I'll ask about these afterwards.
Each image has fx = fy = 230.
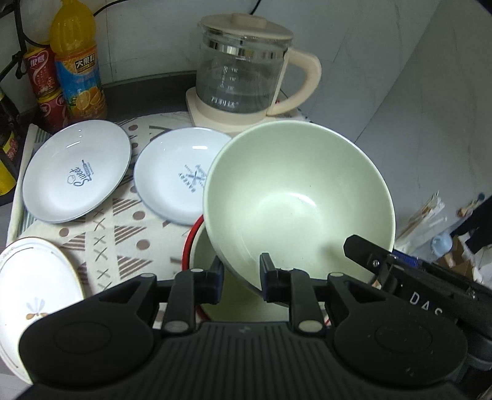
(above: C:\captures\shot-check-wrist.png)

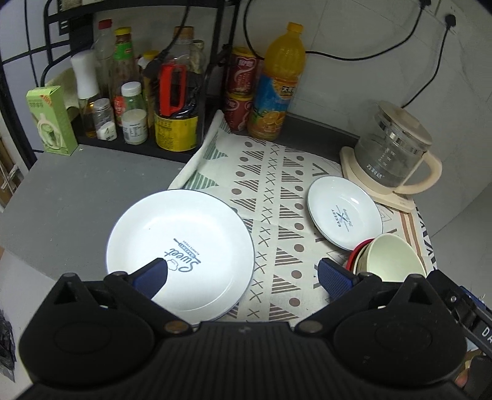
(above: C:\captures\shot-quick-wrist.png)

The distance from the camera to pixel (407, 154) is 37.6 centimeters.
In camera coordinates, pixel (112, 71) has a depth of 35.0 centimeters.
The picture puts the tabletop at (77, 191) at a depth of 36.3 centimeters.
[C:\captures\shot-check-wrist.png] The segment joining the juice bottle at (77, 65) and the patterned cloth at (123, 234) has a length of 28.8 centimeters.
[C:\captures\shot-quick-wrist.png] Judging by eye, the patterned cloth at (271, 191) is 44.3 centimeters from the camera.
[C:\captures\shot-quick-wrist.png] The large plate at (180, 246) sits 33.4 centimeters from the camera.
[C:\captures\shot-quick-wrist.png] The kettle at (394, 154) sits 39.0 centimeters from the camera.
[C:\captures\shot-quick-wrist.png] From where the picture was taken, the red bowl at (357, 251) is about 30.0 centimeters away.
